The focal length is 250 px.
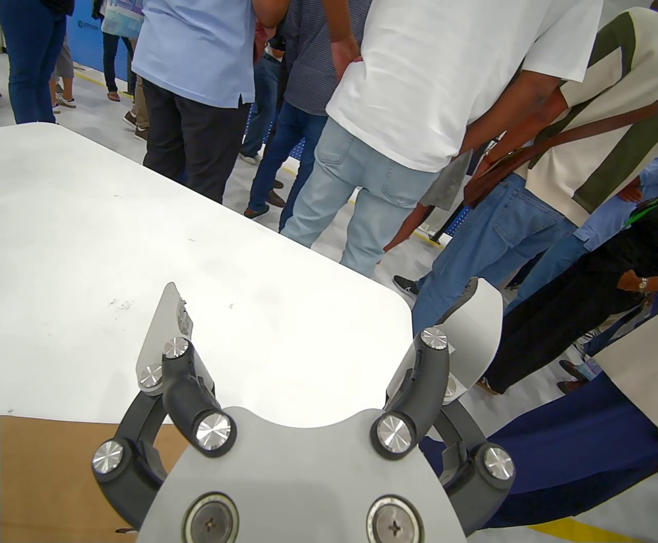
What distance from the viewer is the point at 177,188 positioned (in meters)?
0.538

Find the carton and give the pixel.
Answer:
[52, 463]

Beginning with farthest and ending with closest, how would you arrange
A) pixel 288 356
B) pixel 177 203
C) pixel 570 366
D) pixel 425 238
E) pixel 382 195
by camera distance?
pixel 425 238, pixel 570 366, pixel 382 195, pixel 177 203, pixel 288 356

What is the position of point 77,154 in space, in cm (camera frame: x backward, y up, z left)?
(-50.2, 23.8, 50.7)

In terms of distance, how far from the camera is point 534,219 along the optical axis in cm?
82.4

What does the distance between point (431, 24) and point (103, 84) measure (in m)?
3.970

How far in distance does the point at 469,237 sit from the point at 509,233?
140 millimetres

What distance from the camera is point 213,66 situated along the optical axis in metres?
0.721

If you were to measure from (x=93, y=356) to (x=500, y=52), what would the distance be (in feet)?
2.930

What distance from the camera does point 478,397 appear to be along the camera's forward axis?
4.279 feet

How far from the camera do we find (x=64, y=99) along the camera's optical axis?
6.704ft

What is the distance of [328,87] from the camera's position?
110.6 centimetres

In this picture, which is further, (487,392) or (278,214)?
(278,214)

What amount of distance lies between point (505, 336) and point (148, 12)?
196.2 centimetres

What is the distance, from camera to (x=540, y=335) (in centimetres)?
109.4

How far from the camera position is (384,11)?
0.506 m

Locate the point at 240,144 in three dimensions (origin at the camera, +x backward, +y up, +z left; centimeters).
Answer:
(-97.6, 48.0, 30.0)

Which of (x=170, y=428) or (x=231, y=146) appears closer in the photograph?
(x=170, y=428)
